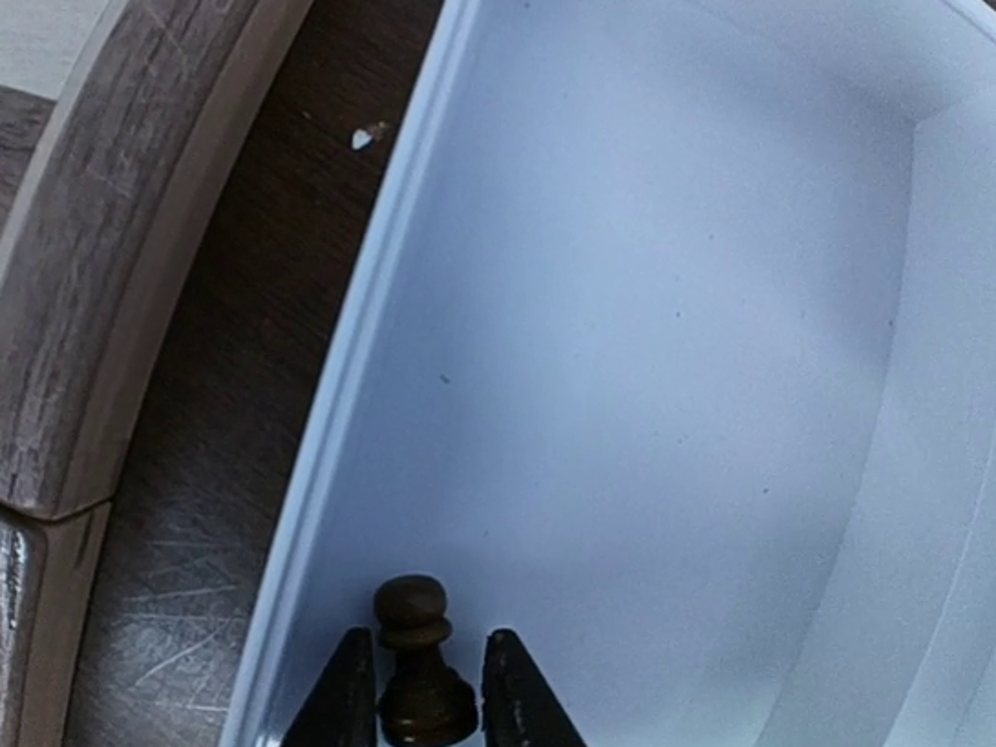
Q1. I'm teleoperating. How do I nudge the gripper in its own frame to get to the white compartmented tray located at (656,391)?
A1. Right 3.9 centimetres; up 3.6 centimetres; forward 2.5 centimetres.

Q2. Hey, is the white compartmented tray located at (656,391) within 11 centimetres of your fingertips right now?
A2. Yes.

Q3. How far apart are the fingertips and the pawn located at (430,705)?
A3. Approximately 0.8 centimetres.

